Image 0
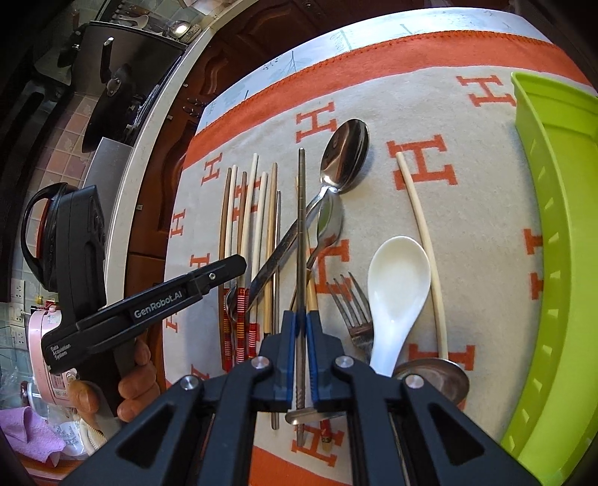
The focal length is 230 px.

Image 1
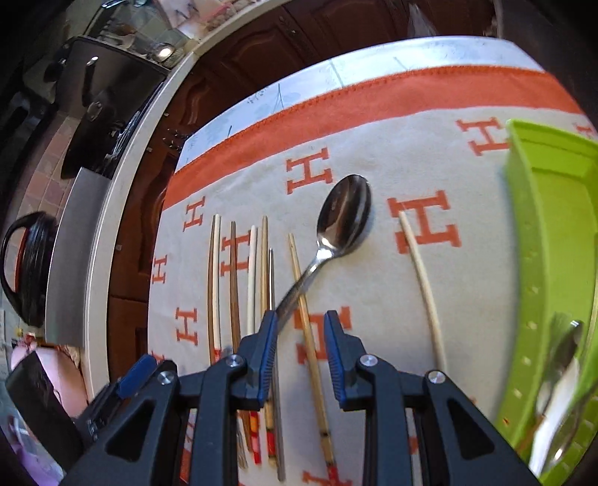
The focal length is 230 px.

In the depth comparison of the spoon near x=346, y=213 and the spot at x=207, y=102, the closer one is the spoon near x=346, y=213.
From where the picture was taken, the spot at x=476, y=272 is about 4.8 inches away.
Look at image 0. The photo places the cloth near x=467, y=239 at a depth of 4.6 inches.
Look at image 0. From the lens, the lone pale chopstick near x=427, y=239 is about 5.2 inches away.
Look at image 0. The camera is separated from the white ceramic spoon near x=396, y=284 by 5.4 inches.
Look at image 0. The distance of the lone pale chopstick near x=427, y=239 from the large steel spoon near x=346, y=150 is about 3.4 inches.
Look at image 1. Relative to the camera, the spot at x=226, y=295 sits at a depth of 8.7 inches.
